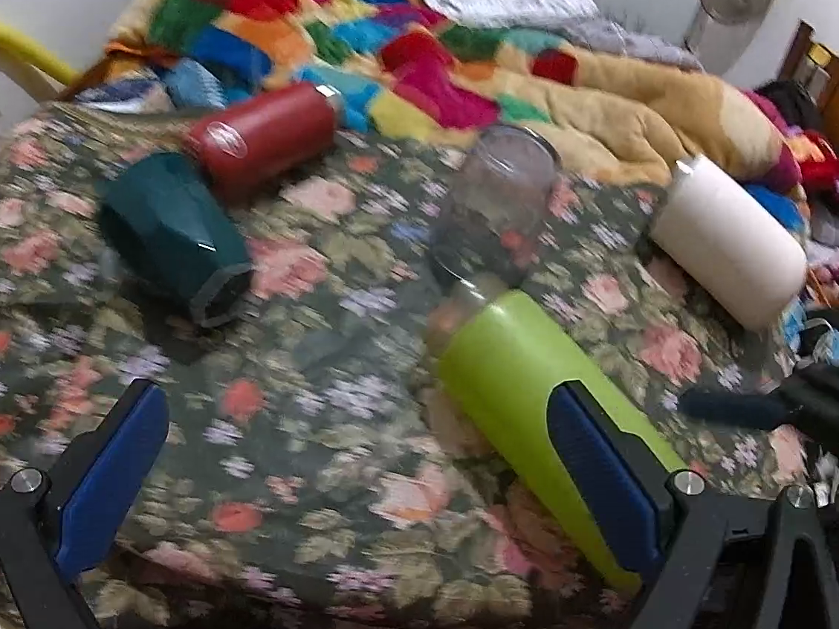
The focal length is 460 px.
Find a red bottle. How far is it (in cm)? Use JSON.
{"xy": [271, 133], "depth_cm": 29.5}
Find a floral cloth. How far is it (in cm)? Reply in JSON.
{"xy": [320, 505], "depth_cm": 18.9}
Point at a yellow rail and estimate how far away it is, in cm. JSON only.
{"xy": [23, 53], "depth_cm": 94.7}
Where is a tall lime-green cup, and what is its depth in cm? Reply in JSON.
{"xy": [506, 361], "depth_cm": 18.9}
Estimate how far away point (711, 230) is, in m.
0.256
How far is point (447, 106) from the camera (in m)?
0.565
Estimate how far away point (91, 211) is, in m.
0.358
